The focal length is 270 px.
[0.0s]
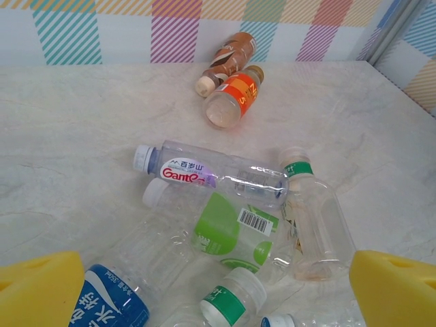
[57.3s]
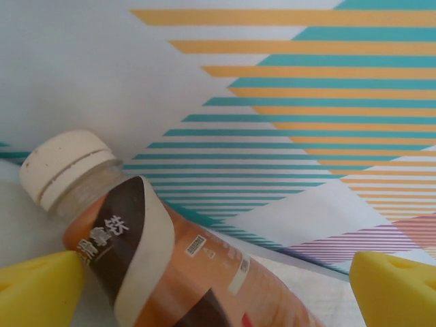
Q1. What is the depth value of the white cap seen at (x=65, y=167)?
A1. Approx. 9cm

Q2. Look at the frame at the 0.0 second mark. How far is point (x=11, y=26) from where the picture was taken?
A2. Approx. 39cm

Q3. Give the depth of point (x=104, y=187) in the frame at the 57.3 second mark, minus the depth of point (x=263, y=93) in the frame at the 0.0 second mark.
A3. -42cm

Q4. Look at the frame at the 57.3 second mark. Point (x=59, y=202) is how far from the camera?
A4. Approx. 9cm

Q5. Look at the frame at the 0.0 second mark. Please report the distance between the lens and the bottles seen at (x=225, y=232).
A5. Approx. 25cm

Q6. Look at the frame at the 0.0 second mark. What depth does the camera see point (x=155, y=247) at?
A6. Approx. 23cm

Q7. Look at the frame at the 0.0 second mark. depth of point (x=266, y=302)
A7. Approx. 27cm

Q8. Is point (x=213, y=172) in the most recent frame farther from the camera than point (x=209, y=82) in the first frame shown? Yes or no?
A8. No

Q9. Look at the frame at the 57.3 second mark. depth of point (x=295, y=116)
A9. Approx. 10cm

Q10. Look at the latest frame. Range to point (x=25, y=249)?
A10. Approx. 10cm

